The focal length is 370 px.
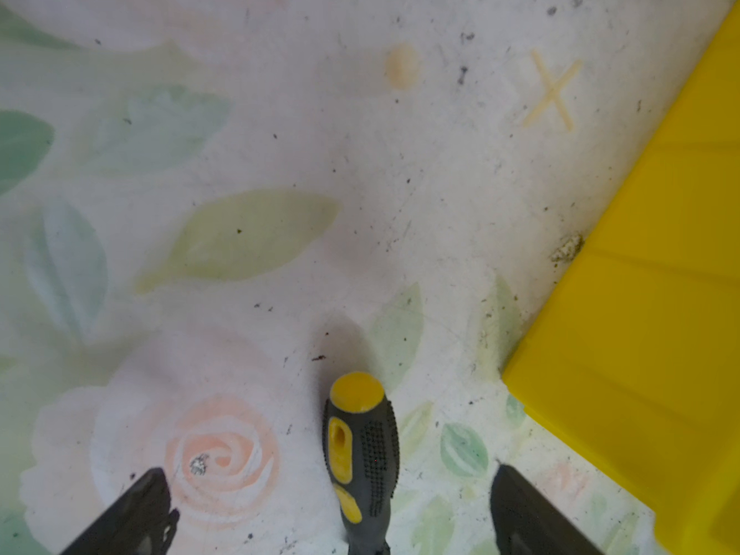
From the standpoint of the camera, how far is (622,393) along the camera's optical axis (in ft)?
0.407

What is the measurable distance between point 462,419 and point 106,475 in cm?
13.5

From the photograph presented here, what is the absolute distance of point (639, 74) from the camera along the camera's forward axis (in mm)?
161

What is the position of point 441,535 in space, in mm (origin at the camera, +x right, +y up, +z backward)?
(32, -113, -178)

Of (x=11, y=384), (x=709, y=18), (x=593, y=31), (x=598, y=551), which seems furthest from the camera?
(x=709, y=18)

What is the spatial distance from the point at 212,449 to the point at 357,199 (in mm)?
95

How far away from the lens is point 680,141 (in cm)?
15.6

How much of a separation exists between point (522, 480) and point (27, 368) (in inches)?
5.27

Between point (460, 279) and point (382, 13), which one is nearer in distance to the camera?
point (382, 13)

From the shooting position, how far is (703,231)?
0.426ft

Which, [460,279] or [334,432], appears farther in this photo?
[460,279]

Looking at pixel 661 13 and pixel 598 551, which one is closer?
pixel 598 551

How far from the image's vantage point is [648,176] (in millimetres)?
160

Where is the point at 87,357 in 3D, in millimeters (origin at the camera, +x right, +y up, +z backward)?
(-84, -22, -103)

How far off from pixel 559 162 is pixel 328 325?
0.356 feet

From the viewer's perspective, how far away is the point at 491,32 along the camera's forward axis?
132mm

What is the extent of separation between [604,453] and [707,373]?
1.35 inches

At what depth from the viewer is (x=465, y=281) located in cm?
15.0

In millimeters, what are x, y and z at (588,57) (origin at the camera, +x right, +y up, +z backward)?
(81, 77, -150)

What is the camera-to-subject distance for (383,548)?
0.145 m

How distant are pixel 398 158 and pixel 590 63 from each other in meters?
0.086

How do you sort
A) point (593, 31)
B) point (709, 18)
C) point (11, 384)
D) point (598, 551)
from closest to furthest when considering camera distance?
point (598, 551), point (11, 384), point (593, 31), point (709, 18)

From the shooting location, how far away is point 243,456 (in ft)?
0.427
